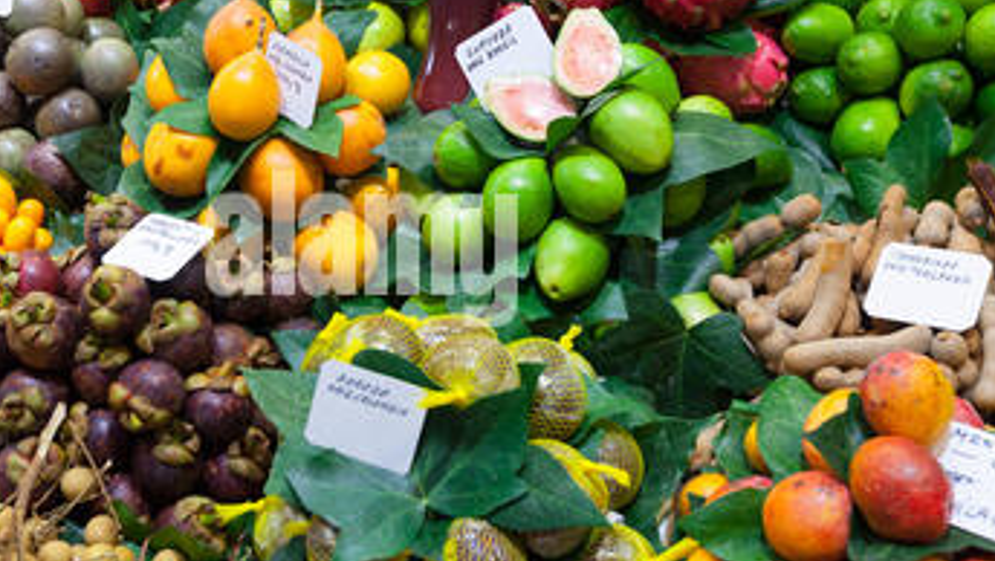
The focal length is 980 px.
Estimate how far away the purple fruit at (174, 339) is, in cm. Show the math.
Edge pixels: (137, 336), (213, 336)
Actual span ≈ 13.5 cm
Apparent span = 213 − 137 = 76 px
Depth = focal length × actual span / apparent span = 980 × 13.5 / 76 = 174.1 cm
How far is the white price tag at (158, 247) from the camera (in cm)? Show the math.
Edge pixels: (102, 263), (214, 230)
Actual span ≈ 21.5 cm
Apparent span = √((214 − 102)² + (263 − 230)²) = 117 px
Depth = focal length × actual span / apparent span = 980 × 21.5 / 117 = 180.1 cm
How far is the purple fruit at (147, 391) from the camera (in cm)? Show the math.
Edge pixels: (107, 395), (186, 395)
Actual span ≈ 13.6 cm
Apparent span = 186 − 107 = 79 px
Depth = focal length × actual span / apparent span = 980 × 13.6 / 79 = 168.7 cm
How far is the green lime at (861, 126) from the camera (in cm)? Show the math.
Edge pixels: (831, 129), (898, 128)
Actual span ≈ 14.9 cm
Apparent span = √((898 − 831)² + (129 − 128)²) = 67 px
Depth = focal length × actual span / apparent span = 980 × 14.9 / 67 = 217.9 cm
